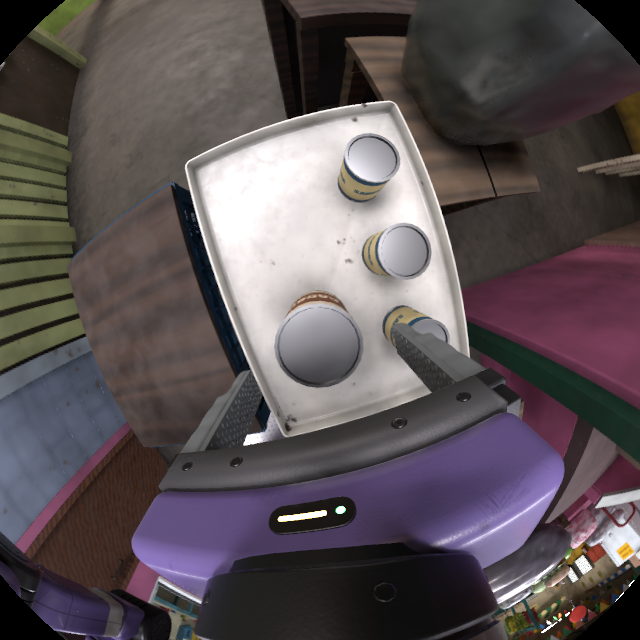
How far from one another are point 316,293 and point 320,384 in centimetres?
11.0

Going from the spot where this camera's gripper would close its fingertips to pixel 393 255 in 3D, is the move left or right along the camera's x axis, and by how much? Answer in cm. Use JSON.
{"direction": "right", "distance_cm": 6.7}

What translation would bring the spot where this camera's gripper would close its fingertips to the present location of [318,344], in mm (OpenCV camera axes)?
(-5, -10, 37)

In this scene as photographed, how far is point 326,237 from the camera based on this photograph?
0.30 meters

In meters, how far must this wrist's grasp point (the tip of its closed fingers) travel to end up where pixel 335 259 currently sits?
0.17

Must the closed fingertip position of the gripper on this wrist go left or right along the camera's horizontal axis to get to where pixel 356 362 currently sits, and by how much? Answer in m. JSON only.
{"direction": "right", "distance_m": 0.030}

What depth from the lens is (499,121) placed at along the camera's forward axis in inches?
7.07

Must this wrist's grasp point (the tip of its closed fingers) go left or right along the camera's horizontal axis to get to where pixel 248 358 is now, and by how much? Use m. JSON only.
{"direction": "left", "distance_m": 0.096}

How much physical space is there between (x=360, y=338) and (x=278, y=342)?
73mm

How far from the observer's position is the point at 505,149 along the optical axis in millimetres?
300

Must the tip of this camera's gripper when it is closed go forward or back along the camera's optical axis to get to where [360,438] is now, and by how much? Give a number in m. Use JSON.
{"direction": "back", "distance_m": 0.121}

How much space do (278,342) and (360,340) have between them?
2.87 inches

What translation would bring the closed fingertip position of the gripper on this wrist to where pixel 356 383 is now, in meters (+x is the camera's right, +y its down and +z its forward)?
(0.049, 0.060, 0.163)

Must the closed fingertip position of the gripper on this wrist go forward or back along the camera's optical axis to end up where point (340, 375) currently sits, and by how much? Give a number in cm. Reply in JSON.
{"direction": "forward", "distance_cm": 4.4}

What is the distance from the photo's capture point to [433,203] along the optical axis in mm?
274

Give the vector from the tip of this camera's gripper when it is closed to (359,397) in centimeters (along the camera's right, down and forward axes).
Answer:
(5.5, 8.3, 16.9)

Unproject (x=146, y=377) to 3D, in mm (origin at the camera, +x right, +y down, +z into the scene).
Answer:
(-290, 96, 334)

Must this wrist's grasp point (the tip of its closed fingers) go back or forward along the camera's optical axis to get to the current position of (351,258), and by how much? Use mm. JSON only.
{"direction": "forward", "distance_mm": 124}

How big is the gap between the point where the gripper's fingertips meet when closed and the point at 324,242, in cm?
17.7

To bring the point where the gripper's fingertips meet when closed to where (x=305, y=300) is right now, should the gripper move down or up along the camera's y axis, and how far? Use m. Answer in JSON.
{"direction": "up", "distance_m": 0.052}
